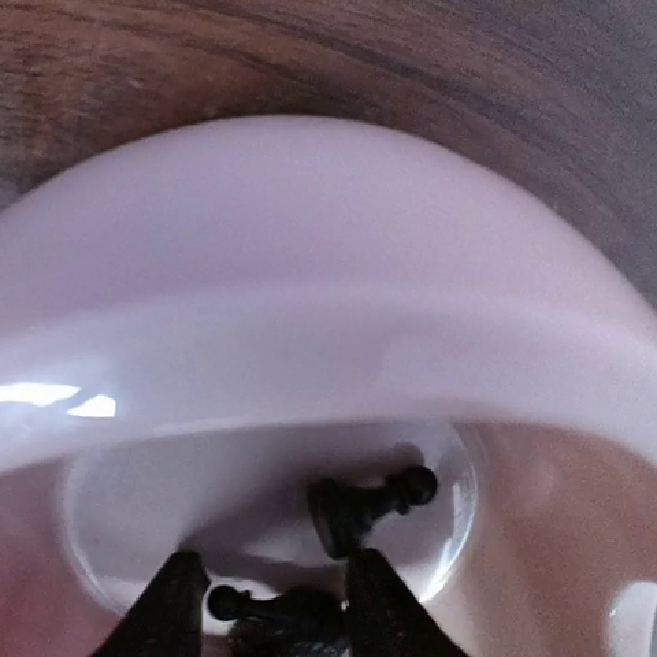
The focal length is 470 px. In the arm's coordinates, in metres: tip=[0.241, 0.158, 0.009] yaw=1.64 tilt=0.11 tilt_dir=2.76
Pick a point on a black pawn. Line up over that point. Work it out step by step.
Black pawn: pixel (345, 512)
Where the gripper would land: (276, 574)
Error right in the picture ≈ 0.013 m
Error up in the picture ≈ 0.023 m
Picture right, in the arm's axes = (cos(yaw), sin(yaw)) = (cos(1.64), sin(1.64)) = (-0.069, 0.998)
Picture up, in the arm's axes = (-sin(yaw), cos(yaw)) = (-0.998, -0.069)
Move = error right × picture right + error up × picture up = 0.013 × (-0.069, 0.998) + 0.023 × (-0.998, -0.069) = (-0.024, 0.011) m
New position = tip + move = (0.241, 0.158) + (-0.024, 0.011) = (0.217, 0.169) m
Distance to move = √((-0.024)² + 0.011²) = 0.026 m
Lined up before moving (within 0.02 m)? 0.026 ≥ 0.02, so no
